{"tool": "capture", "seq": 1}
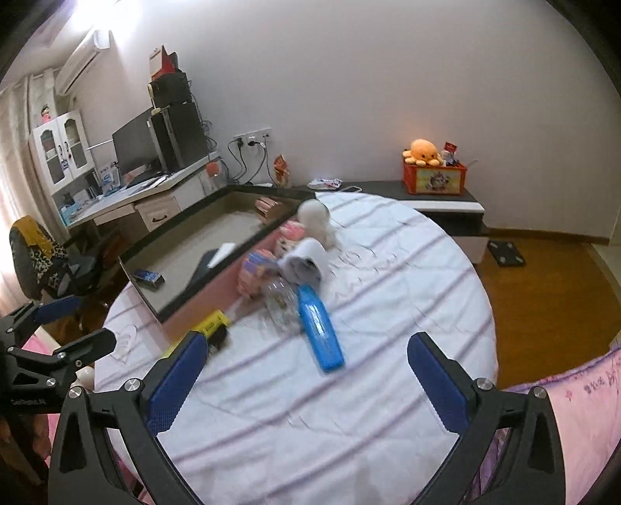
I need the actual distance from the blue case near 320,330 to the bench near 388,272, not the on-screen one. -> 0.115 metres
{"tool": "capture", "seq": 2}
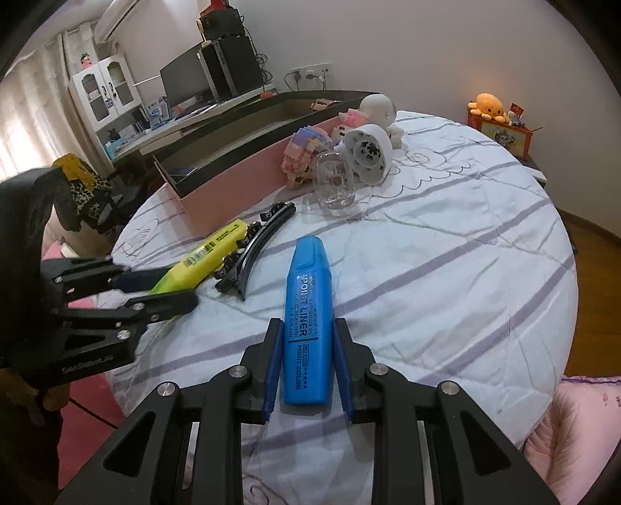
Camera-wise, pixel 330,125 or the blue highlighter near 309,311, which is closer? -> the blue highlighter near 309,311
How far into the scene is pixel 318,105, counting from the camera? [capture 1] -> 1.088 metres
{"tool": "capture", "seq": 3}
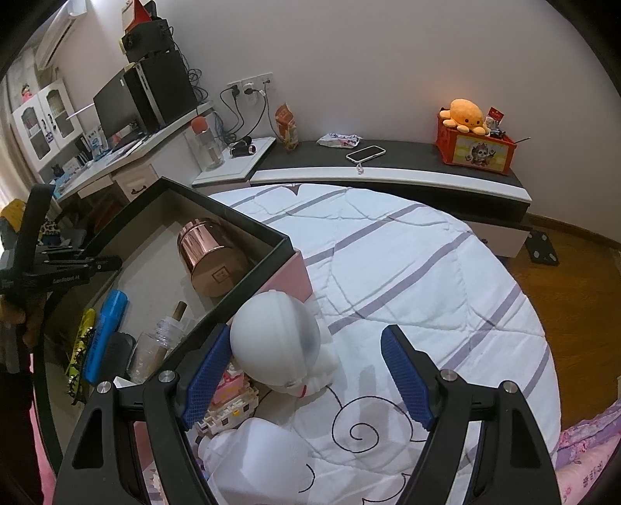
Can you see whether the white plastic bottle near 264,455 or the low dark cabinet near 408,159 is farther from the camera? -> the low dark cabinet
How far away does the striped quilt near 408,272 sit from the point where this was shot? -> 0.170 metres
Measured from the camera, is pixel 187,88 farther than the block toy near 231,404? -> yes
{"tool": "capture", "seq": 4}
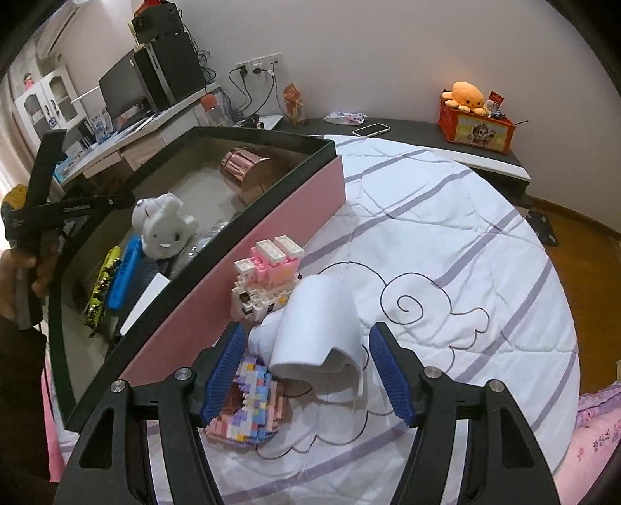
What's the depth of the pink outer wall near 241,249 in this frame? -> 0.133 metres
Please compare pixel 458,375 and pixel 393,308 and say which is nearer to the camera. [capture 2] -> pixel 458,375
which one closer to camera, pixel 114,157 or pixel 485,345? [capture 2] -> pixel 485,345
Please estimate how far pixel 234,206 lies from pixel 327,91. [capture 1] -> 0.998 metres
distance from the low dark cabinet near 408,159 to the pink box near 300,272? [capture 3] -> 0.907 metres
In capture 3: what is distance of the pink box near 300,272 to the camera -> 0.159 metres
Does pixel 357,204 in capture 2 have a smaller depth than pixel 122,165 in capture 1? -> yes
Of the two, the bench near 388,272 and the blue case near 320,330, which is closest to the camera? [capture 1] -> the blue case
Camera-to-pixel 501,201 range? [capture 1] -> 1.170 metres
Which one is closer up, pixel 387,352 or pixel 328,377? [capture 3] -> pixel 387,352
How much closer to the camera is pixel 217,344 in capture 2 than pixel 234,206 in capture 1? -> 0.365 metres
